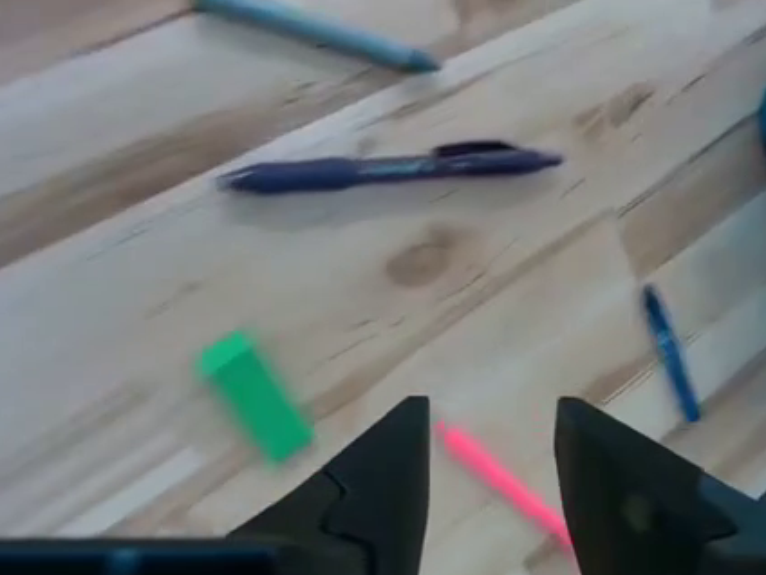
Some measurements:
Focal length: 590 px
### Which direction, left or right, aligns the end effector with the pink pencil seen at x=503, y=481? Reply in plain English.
The pink pencil seen at x=503, y=481 lies to the gripper's right.

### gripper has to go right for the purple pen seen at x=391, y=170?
no

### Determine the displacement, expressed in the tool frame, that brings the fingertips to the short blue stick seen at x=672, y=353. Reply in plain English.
The fingertips will meet the short blue stick seen at x=672, y=353 after a gripper-frame move of 11 cm to the right, 7 cm down and 19 cm forward.

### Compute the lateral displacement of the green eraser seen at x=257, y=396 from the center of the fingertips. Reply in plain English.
The lateral move that lines the hand up with the green eraser seen at x=257, y=396 is 8 cm to the left.

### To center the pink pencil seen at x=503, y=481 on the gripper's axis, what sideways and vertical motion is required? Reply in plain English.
To line the gripper up with the pink pencil seen at x=503, y=481 in its own frame, it should move 1 cm to the right and 10 cm down.

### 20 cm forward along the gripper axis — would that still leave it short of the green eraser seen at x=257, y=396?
no

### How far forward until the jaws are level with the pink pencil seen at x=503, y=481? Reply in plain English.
The axial distance from the jaws to the pink pencil seen at x=503, y=481 is 13 cm.

